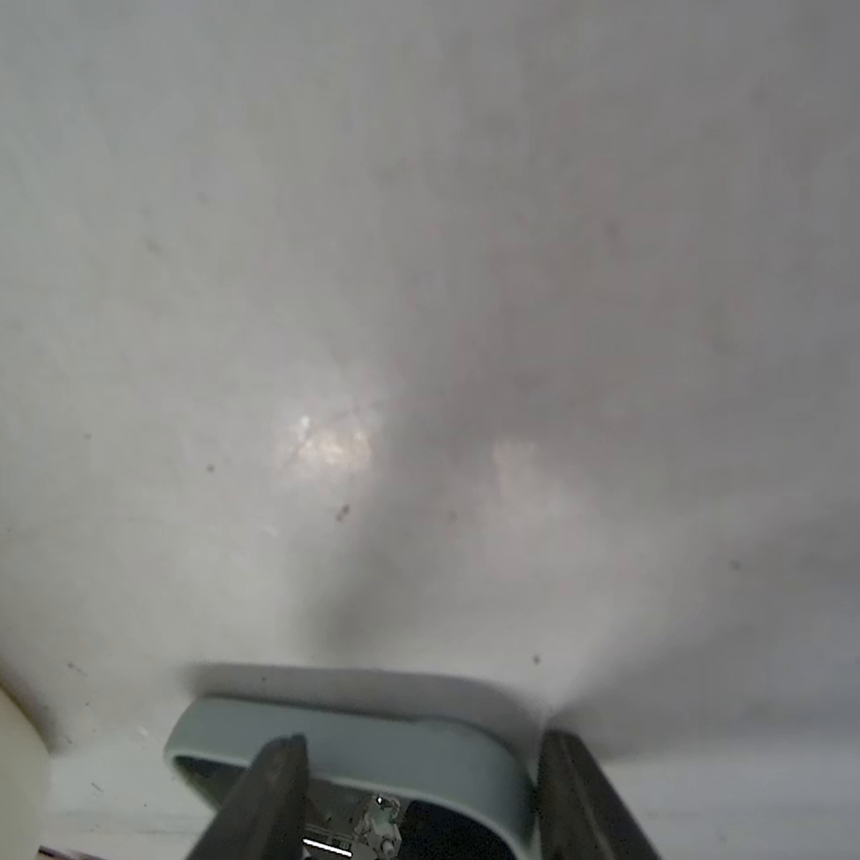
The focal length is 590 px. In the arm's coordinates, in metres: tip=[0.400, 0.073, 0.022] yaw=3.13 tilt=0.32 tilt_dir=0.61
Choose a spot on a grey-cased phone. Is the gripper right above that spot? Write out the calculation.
Grey-cased phone: at (358, 729)
Spot straight below the gripper: (427, 771)
Gap right in the image ≈ -0.013 m
Gap up in the image ≈ -0.002 m
Image right, in the arm's axes = (cos(yaw), sin(yaw)) = (cos(3.13), sin(3.13)) = (-1.000, 0.012)
Image up, in the arm's axes = (-sin(yaw), cos(yaw)) = (-0.012, -1.000)
Move = gap right × image right + gap up × image up = -0.013 × (-1.000, 0.012) + (-0.002) × (-0.012, -1.000) = (0.013, 0.002) m
Goal = tip + move = (0.400, 0.073) + (0.013, 0.002) = (0.413, 0.075) m
Distance to move = √(0.013² + 0.002²) = 0.013 m
Lined up (within 0.02 m)? 0.013 < 0.02, so yes
